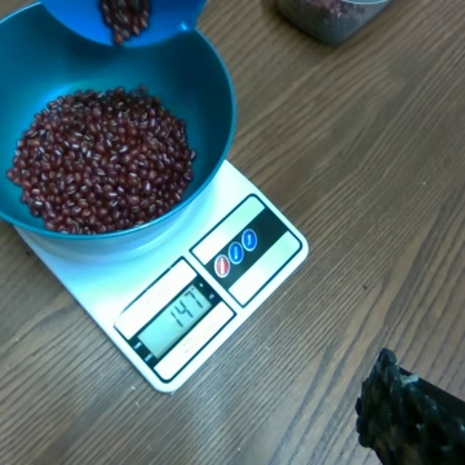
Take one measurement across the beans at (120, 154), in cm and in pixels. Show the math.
Physical size ≈ 11.9 cm
Opposite edges: (21, 187), (187, 132)
Size in the image = √((187 - 21)² + (187 - 132)²) = 175 px
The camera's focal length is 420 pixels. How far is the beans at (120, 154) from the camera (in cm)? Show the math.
Distance = focal length × physical size / size in the image = 420 × 11.9 / 175 = 28.6 cm
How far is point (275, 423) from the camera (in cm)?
28.2
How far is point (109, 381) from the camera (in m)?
0.287
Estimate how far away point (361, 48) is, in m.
0.397
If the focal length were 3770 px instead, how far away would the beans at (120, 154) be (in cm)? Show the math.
Distance = focal length × physical size / size in the image = 3770 × 11.9 / 175 = 256.4 cm
